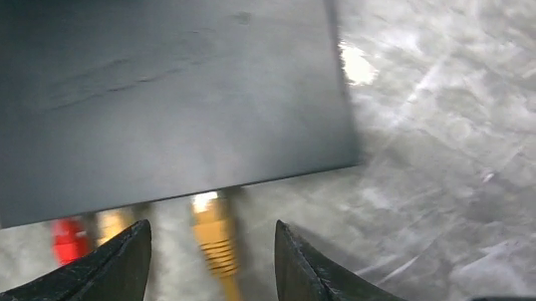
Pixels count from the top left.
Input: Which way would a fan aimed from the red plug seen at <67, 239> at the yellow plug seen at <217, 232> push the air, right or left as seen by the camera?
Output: Right.
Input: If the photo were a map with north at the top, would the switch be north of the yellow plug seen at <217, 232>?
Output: Yes.
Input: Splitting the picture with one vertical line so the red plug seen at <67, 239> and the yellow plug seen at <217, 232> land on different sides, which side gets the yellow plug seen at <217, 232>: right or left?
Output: Right.
